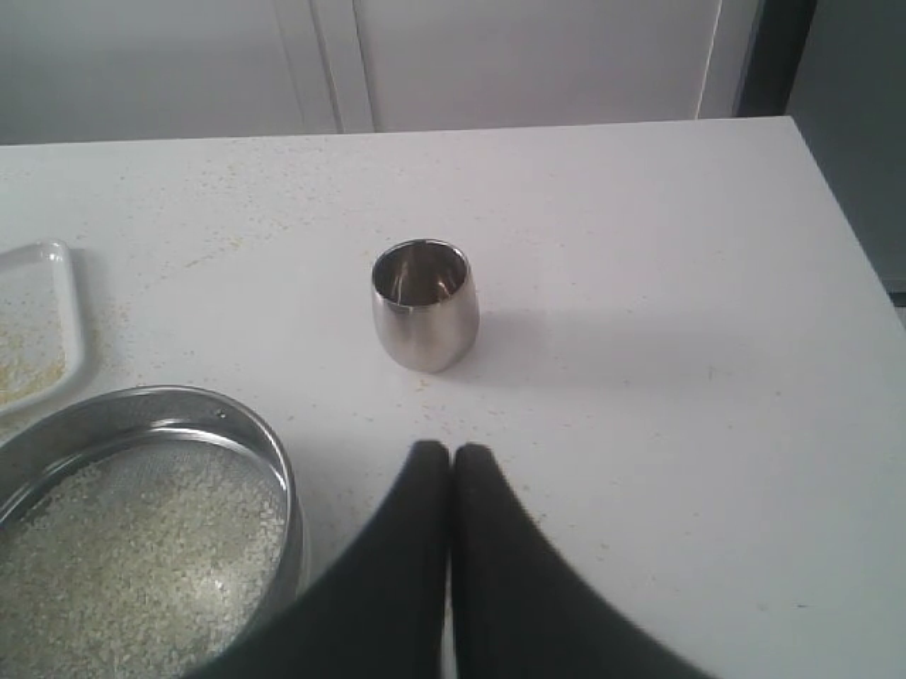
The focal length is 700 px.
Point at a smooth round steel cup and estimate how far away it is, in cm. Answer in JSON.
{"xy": [422, 286], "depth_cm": 50.3}
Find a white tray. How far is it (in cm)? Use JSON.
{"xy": [43, 338], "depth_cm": 56.0}
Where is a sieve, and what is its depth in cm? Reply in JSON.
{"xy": [167, 474], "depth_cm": 46.0}
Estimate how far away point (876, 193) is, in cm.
106.9
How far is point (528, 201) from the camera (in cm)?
63.1
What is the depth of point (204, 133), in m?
1.21
